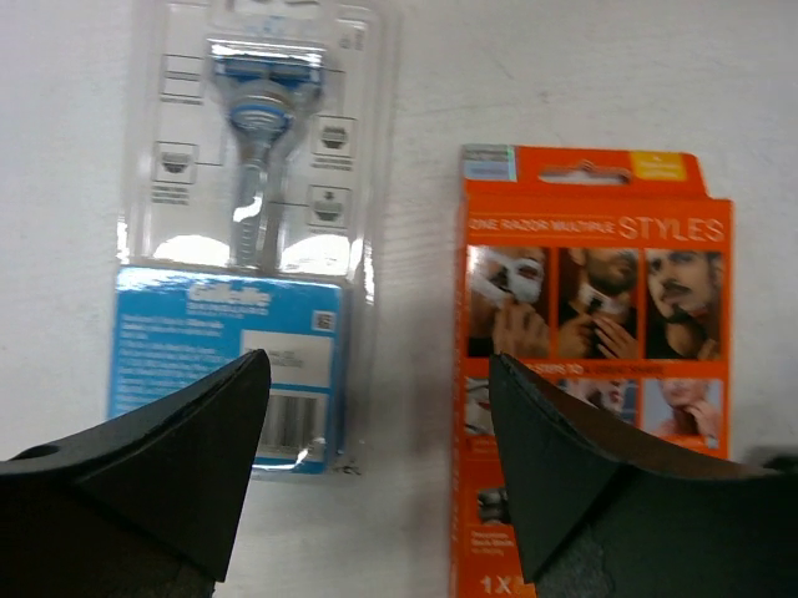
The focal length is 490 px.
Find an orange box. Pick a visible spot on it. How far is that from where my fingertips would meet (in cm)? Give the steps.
Where the fingertips would meet: pixel (379, 361), depth ≈ 14.9 cm
Orange box: pixel (594, 262), depth ≈ 17.6 cm
Ahead = object depth − fingertip depth = 17.6 − 14.9 = 2.7 cm
Right of the fingertips ≈ 7.6 cm
Down from the fingertips ≈ -3.2 cm
Distance = √(ahead² + right² + down²) = √(2.7² + 7.6² + (-3.2)²) = 8.7 cm
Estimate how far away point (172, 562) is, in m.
0.087
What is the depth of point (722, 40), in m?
0.202
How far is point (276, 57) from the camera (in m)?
0.191
